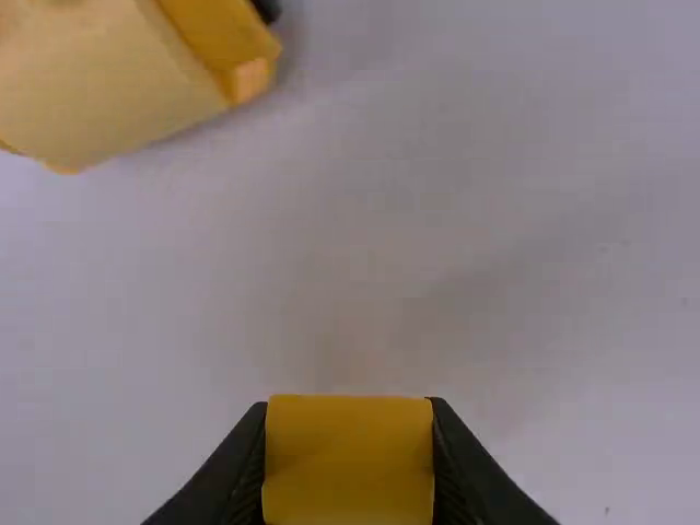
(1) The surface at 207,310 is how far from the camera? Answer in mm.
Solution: 122 mm
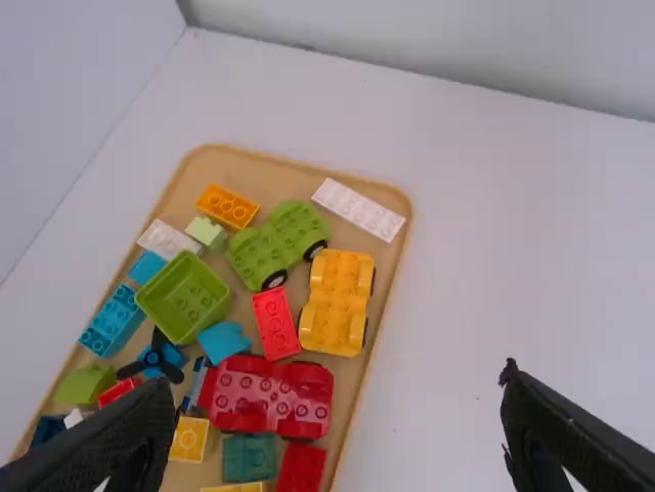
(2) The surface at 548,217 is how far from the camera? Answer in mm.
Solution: 402 mm
